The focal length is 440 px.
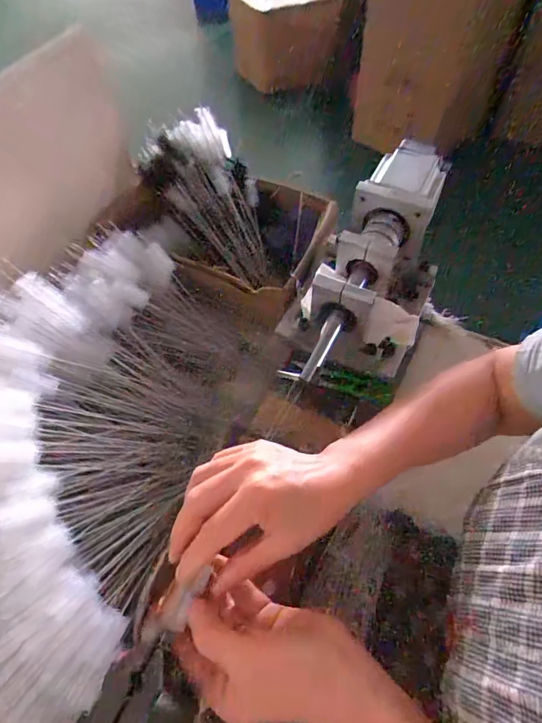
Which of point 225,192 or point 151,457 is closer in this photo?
point 151,457

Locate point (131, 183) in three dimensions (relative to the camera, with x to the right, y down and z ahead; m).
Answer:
(-0.198, -0.252, 0.642)

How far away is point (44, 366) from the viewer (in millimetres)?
405

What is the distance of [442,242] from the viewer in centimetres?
51.4

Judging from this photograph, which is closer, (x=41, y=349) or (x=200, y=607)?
(x=200, y=607)

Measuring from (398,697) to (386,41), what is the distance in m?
0.658

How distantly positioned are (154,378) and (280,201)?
0.323m

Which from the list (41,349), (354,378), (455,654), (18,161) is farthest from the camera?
(18,161)

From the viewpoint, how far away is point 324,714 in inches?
10.32

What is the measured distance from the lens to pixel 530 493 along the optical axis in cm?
28.4

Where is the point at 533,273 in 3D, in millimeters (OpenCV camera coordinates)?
(319, -107, 531)

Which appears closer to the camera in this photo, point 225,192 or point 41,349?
point 41,349

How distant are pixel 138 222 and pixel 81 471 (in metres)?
0.391

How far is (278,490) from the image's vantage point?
11.34 inches

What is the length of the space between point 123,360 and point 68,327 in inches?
2.56

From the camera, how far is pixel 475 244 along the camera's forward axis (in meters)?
0.517

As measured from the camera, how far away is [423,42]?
540 mm

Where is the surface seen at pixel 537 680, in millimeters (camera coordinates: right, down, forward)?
(137, 164, 220)

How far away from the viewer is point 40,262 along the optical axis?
69.9 cm

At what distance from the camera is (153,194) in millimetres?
643

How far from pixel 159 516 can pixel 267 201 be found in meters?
0.449

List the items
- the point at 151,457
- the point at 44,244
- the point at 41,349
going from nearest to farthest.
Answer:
the point at 41,349 → the point at 151,457 → the point at 44,244

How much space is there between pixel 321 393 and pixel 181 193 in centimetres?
35.2
